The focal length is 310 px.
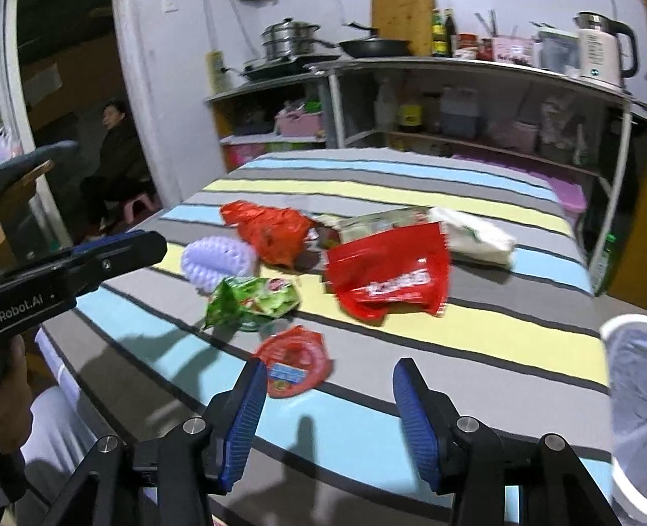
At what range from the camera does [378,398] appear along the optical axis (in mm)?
167

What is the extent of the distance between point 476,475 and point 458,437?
14 mm

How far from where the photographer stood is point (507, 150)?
962 millimetres

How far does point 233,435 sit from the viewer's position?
7.1cm

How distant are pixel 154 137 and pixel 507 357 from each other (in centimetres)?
156.0

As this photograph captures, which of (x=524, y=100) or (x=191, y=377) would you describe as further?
(x=524, y=100)

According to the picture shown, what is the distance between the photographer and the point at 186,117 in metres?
1.289

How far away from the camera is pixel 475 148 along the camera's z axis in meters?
1.095

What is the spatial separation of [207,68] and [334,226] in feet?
4.767

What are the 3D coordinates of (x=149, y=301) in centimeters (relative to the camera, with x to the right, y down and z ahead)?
(-17.7, 3.6, 27.5)

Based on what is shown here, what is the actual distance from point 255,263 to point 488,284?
204 millimetres

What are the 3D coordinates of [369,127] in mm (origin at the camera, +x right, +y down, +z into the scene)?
(201, -608, 1278)

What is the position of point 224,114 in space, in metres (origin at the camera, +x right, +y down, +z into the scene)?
(-0.510, -0.778, 1.415)

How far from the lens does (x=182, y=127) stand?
130.0cm

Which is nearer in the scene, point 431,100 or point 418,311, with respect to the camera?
point 418,311

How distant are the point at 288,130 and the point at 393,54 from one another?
0.534 meters

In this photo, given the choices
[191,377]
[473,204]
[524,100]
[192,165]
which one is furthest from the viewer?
[192,165]

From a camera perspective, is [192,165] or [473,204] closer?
[473,204]

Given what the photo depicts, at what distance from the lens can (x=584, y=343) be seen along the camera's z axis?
0.162m

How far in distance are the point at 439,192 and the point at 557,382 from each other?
11.60 inches

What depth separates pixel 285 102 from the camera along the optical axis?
125.9 cm

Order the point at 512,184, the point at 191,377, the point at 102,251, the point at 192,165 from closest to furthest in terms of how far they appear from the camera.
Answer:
1. the point at 102,251
2. the point at 191,377
3. the point at 512,184
4. the point at 192,165

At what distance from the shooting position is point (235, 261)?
9.96 inches
